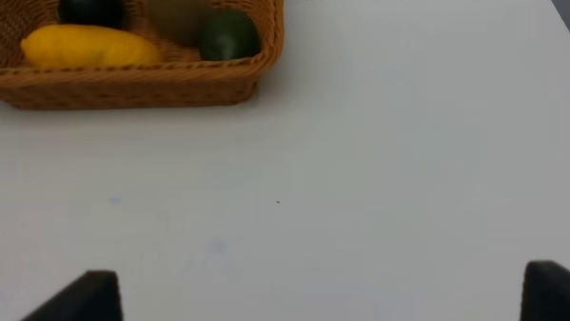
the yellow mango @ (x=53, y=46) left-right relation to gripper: left
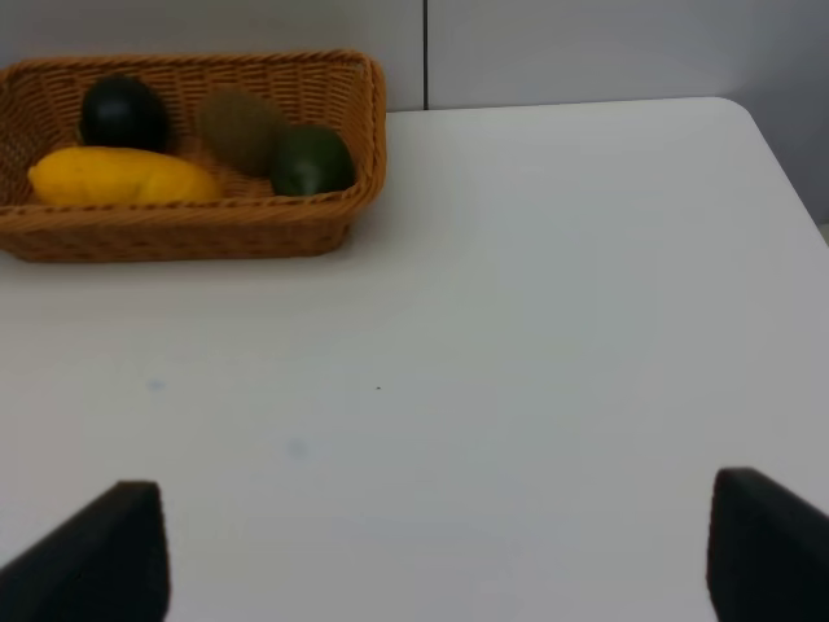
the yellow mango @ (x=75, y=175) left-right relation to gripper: left
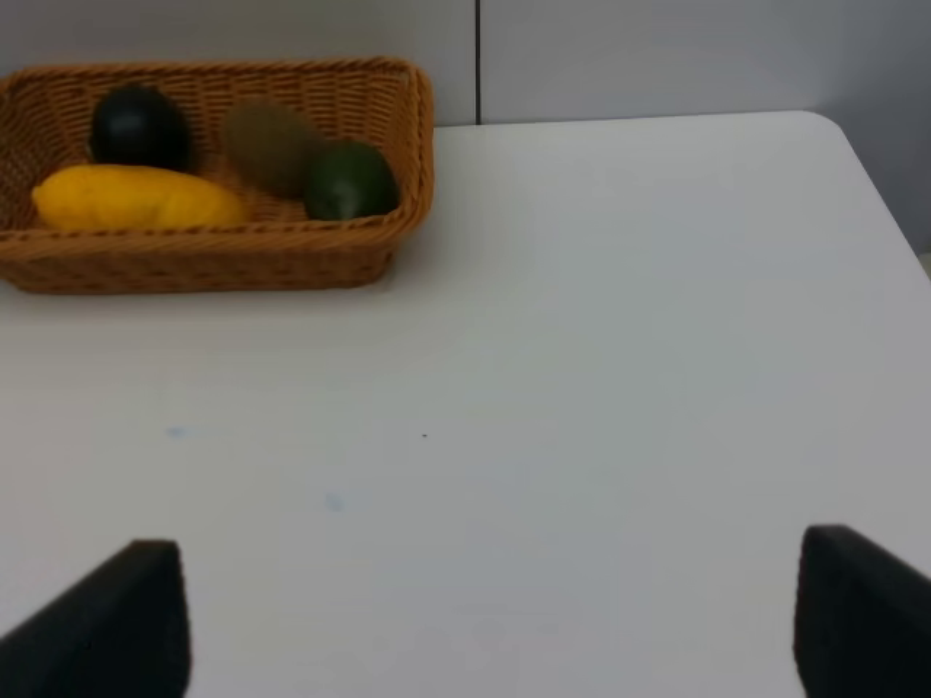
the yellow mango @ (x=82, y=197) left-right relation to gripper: left
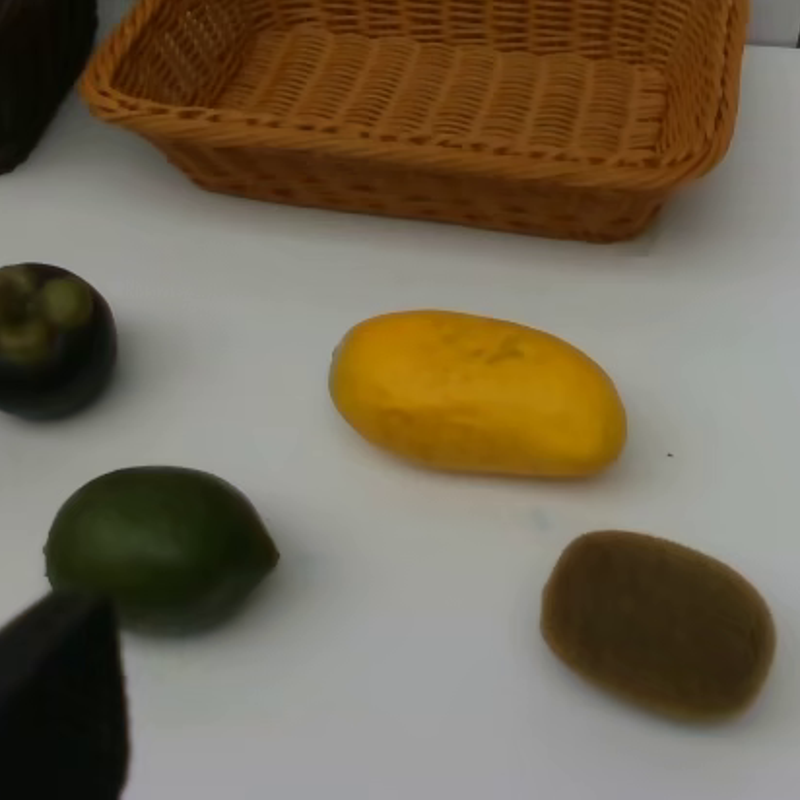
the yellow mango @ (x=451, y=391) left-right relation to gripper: left
